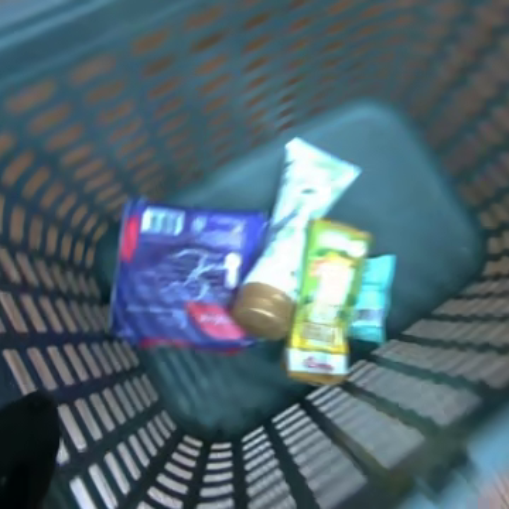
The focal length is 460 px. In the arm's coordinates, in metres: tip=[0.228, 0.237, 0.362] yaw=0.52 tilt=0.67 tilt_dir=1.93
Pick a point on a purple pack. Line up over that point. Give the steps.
Purple pack: at (190, 248)
Where the gripper would land: (235, 366)
Error right in the image ≈ -0.043 m
Error up in the image ≈ 0.097 m
Image right, in the arm's axes = (cos(yaw), sin(yaw)) = (cos(0.52), sin(0.52)) = (0.868, 0.497)
Image up, in the arm's axes = (-sin(yaw), cos(yaw)) = (-0.497, 0.868)
Move = error right × image right + error up × image up = -0.043 × (0.868, 0.497) + 0.097 × (-0.497, 0.868) = (-0.086, 0.063) m
Goal = tip + move = (0.228, 0.237) + (-0.086, 0.063) = (0.142, 0.300) m
Length of the move = √((-0.086)² + 0.063²) = 0.107 m
Lined up already (within 0.02 m)? 0.107 ≥ 0.02, so no
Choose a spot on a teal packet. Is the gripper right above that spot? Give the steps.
Teal packet: at (372, 304)
Where the gripper would land: (235, 366)
Error right in the image ≈ 0.122 m
Error up in the image ≈ 0.057 m
Image right, in the arm's axes = (cos(yaw), sin(yaw)) = (cos(0.52), sin(0.52)) = (0.868, 0.497)
Image up, in the arm's axes = (-sin(yaw), cos(yaw)) = (-0.497, 0.868)
Move = error right × image right + error up × image up = 0.122 × (0.868, 0.497) + 0.057 × (-0.497, 0.868) = (0.078, 0.110) m
Goal = tip + move = (0.228, 0.237) + (0.078, 0.110) = (0.306, 0.347) m
Length of the move = √(0.078² + 0.110²) = 0.135 m
Lined up (within 0.02 m)? 0.135 ≥ 0.02, so no
